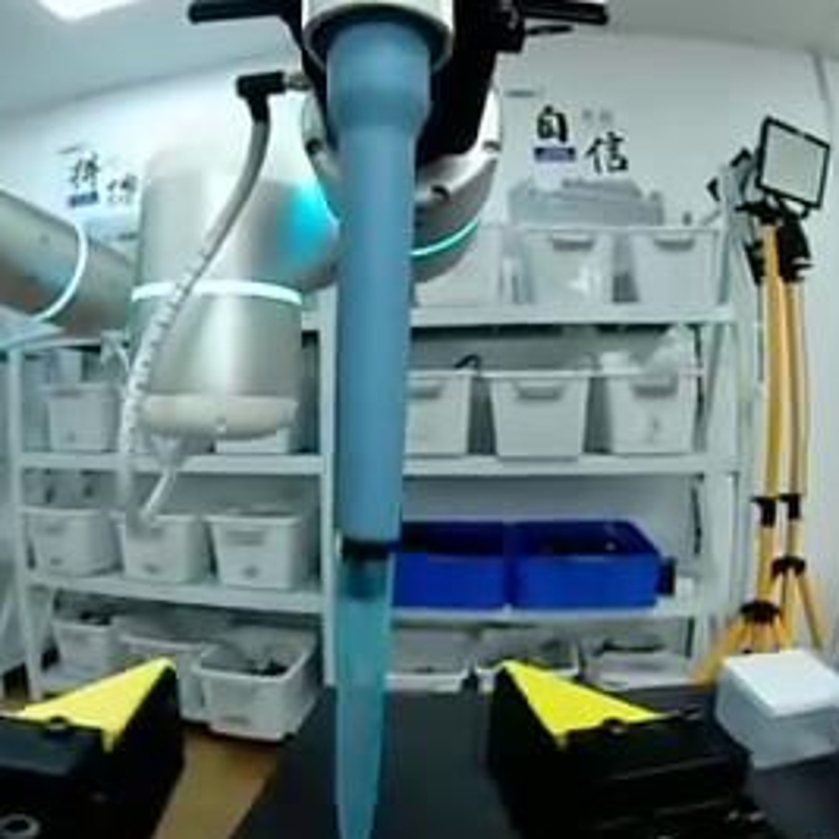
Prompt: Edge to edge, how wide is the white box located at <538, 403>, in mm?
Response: Best guess: 247 mm.

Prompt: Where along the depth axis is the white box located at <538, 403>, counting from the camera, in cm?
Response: Its depth is about 168.9 cm.

